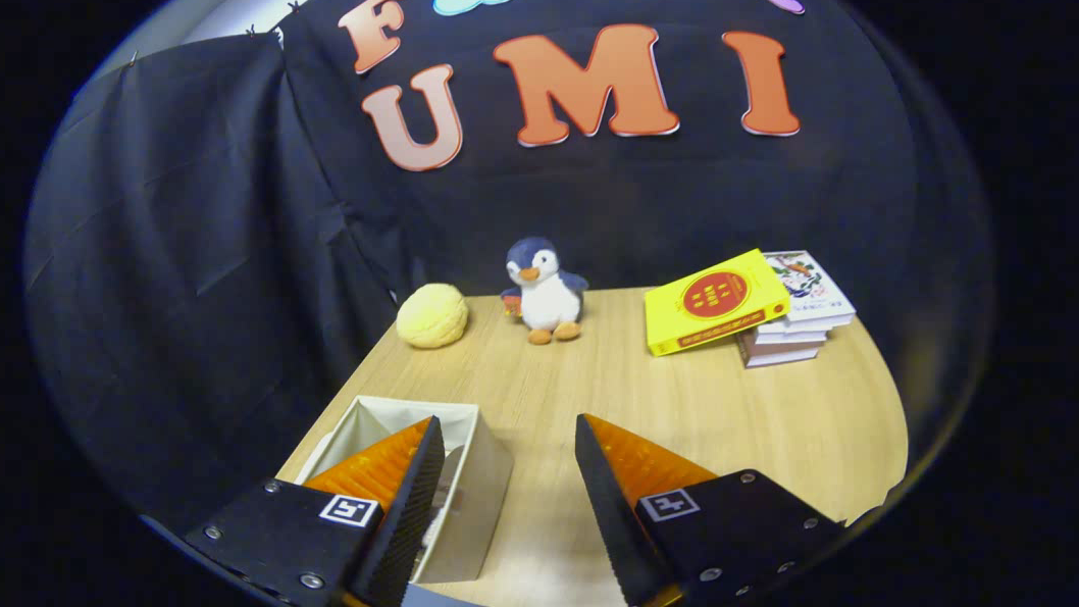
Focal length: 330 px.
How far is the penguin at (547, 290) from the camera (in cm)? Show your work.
Real span ≈ 13.2 cm
Endpoints: (515, 287), (581, 295)
Span in the image = √((581 − 515)² + (295 − 287)²) = 66 px
Depth = focal length × real span ÷ span in the image = 330 × 13.2 ÷ 66 = 66.0 cm
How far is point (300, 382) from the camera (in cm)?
90.2
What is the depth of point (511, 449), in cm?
44.3
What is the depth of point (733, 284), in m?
0.50
